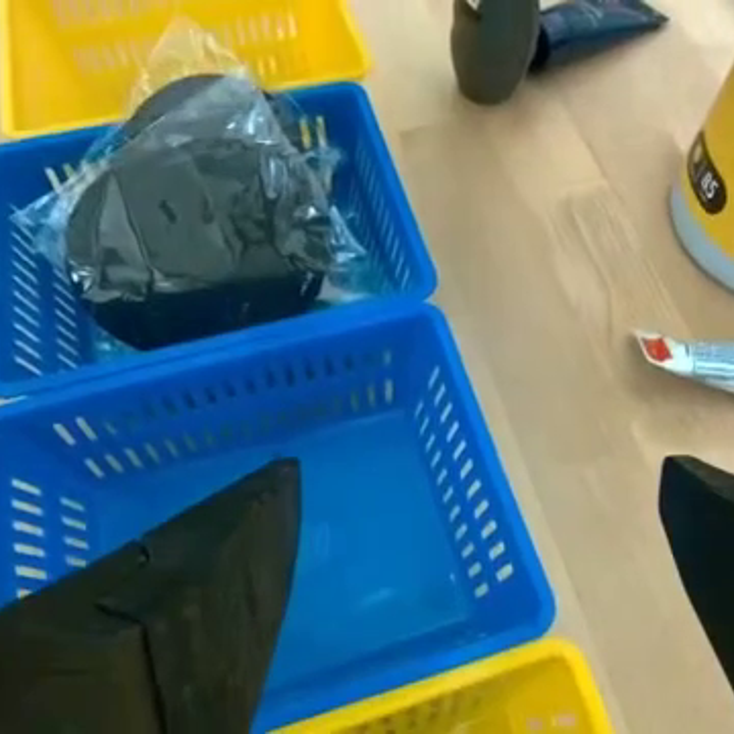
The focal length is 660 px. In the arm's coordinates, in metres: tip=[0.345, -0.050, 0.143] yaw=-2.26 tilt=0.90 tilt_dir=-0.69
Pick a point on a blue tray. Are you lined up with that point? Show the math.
Blue tray: at (423, 592)
Where the gripper would land, going straight down: (441, 630)
Gap right in the picture ≈ -0.007 m
Gap up in the picture ≈ 0.013 m
Picture right, in the arm's axes = (cos(yaw), sin(yaw)) = (cos(-2.26), sin(-2.26)) = (-0.636, -0.772)
Picture up, in the arm's axes = (-sin(yaw), cos(yaw)) = (0.772, -0.636)
Move = gap right × picture right + gap up × picture up = -0.007 × (-0.636, -0.772) + 0.013 × (0.772, -0.636) = (0.014, -0.003) m
Target = tip + move = (0.345, -0.050) + (0.014, -0.003) = (0.359, -0.053) m
Distance to move = √(0.014² + (-0.003)²) = 0.014 m
Lined up (within 0.02 m)? 0.014 < 0.02, so yes
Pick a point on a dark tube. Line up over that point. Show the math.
Dark tube: at (567, 41)
Where the gripper would land, going straight down: (441, 630)
Gap right in the picture ≈ 0.073 m
Gap up in the picture ≈ 0.298 m
Picture right, in the arm's axes = (cos(yaw), sin(yaw)) = (cos(-2.26), sin(-2.26)) = (-0.636, -0.772)
Picture up, in the arm's axes = (-sin(yaw), cos(yaw)) = (0.772, -0.636)
Move = gap right × picture right + gap up × picture up = 0.073 × (-0.636, -0.772) + 0.298 × (0.772, -0.636) = (0.184, -0.246) m
Target = tip + move = (0.345, -0.050) + (0.184, -0.246) = (0.529, -0.296) m
Distance to move = √(0.184² + (-0.246)²) = 0.307 m
Lined up already (within 0.02 m)? 0.307 ≥ 0.02, so no
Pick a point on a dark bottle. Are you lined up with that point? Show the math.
Dark bottle: at (482, 43)
Where the gripper would land, going straight down: (441, 630)
Gap right in the picture ≈ 0.023 m
Gap up in the picture ≈ 0.260 m
Picture right, in the arm's axes = (cos(yaw), sin(yaw)) = (cos(-2.26), sin(-2.26)) = (-0.636, -0.772)
Picture up, in the arm's axes = (-sin(yaw), cos(yaw)) = (0.772, -0.636)
Move = gap right × picture right + gap up × picture up = 0.023 × (-0.636, -0.772) + 0.260 × (0.772, -0.636) = (0.186, -0.183) m
Target = tip + move = (0.345, -0.050) + (0.186, -0.183) = (0.531, -0.233) m
Distance to move = √(0.186² + (-0.183)²) = 0.261 m
Lined up (within 0.02 m)? 0.261 ≥ 0.02, so no
